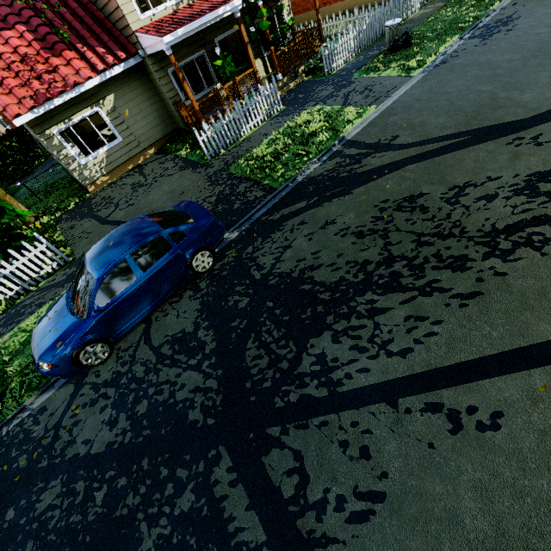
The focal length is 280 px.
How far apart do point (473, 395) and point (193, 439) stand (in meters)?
3.70

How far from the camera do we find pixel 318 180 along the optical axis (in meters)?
7.31

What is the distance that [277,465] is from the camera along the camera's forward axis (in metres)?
3.42

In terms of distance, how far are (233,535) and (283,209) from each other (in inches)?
238

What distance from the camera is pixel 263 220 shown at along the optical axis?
6.96 meters

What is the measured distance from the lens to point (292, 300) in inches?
197

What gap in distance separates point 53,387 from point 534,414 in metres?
7.76

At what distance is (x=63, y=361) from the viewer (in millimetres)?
5004

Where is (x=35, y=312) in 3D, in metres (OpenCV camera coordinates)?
(-6.45, 0.98, 7.41)

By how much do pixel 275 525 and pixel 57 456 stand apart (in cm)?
386

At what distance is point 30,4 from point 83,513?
53.4 feet

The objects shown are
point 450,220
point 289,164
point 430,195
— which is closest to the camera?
point 450,220

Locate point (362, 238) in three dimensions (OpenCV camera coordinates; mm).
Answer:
(1721, -738, 5426)

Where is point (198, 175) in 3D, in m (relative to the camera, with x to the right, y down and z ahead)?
(-2.75, -3.58, 9.84)

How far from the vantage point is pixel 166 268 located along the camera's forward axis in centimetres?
559

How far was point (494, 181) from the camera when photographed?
5.27 m

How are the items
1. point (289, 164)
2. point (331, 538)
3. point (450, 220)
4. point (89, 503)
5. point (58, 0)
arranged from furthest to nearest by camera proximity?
point (58, 0) → point (289, 164) → point (450, 220) → point (89, 503) → point (331, 538)

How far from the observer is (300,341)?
14.5 ft

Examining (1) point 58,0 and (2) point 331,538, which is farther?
(1) point 58,0

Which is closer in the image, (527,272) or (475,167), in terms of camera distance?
(527,272)

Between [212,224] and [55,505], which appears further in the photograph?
[212,224]

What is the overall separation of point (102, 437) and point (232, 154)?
9099 millimetres

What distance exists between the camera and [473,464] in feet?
9.37
